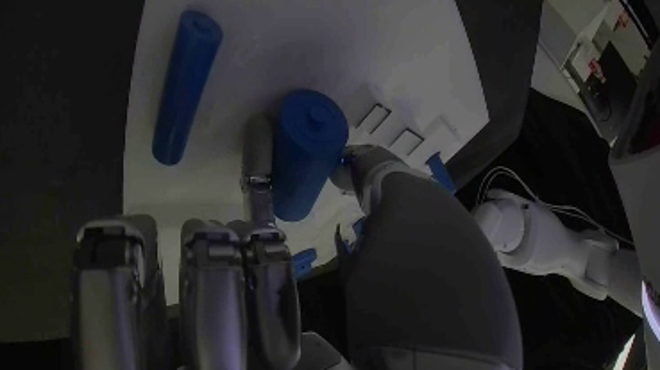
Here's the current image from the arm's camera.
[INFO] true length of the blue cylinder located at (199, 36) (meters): 0.050
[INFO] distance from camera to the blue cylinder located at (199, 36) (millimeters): 61
